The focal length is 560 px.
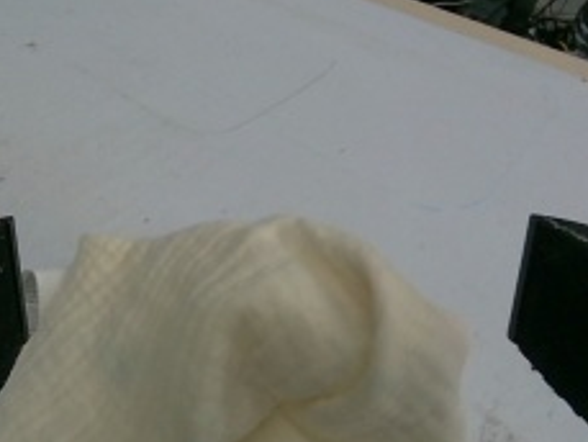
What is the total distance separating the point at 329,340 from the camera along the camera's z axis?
0.13m

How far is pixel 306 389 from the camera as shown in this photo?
0.14 m

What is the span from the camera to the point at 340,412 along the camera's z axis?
137mm

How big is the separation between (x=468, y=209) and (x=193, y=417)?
0.20 metres

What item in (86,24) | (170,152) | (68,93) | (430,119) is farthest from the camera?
(86,24)

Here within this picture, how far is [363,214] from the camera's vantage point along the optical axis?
282 mm

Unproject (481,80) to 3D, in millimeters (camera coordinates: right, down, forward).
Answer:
(123, -93, 394)

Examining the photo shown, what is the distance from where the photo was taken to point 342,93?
0.36m

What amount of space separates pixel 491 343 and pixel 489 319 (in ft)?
0.04

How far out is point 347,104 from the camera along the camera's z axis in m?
0.35

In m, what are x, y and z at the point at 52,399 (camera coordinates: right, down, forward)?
(-0.080, 0.060, 0.176)

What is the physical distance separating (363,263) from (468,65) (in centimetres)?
31.4

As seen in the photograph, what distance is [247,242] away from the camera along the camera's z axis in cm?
15.1

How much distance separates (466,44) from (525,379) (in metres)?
0.28

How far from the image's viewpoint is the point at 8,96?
0.32 metres

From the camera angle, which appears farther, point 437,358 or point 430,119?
point 430,119

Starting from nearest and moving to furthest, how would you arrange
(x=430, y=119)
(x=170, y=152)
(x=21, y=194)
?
(x=21, y=194), (x=170, y=152), (x=430, y=119)

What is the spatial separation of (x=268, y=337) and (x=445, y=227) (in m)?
0.17

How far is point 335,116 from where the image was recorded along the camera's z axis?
0.34m

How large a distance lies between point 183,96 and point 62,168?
0.10 metres

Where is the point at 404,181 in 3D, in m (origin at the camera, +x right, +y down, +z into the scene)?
(0.057, -0.021, 0.306)

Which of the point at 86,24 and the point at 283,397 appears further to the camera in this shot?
the point at 86,24

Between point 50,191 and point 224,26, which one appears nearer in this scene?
point 50,191
